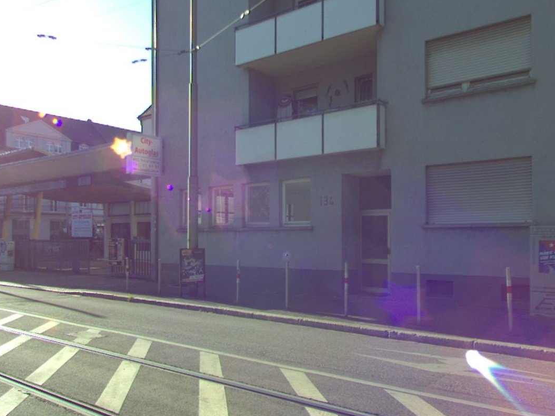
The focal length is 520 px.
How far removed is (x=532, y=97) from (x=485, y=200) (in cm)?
218

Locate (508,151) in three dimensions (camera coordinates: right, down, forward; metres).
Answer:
(4.69, -1.12, 11.05)

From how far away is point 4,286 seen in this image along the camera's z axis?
1824cm

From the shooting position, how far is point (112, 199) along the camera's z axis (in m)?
34.1

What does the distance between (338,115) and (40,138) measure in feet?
228

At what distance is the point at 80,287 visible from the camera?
672 inches

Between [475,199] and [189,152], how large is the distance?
7.09 m

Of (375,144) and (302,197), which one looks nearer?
(375,144)

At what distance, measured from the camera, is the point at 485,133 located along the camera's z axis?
37.2ft

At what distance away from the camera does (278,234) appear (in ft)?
47.7

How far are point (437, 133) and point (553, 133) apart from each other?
2.29m

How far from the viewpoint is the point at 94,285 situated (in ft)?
57.0

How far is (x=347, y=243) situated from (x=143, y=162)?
24.6 feet

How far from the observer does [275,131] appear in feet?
46.7

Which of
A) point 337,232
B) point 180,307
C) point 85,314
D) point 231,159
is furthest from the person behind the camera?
point 231,159

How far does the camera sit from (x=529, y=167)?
10.9 meters

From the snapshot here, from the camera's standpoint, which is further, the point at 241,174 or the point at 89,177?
the point at 89,177

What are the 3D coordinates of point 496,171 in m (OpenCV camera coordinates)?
(4.56, -0.73, 11.28)

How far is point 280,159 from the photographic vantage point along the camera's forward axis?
47.4ft

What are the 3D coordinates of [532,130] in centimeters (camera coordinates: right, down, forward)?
(505, -149, 1079)

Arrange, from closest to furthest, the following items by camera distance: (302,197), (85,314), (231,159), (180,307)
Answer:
(85,314) → (180,307) → (231,159) → (302,197)

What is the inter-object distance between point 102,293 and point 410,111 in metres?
9.78

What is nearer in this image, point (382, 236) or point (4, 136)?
point (382, 236)
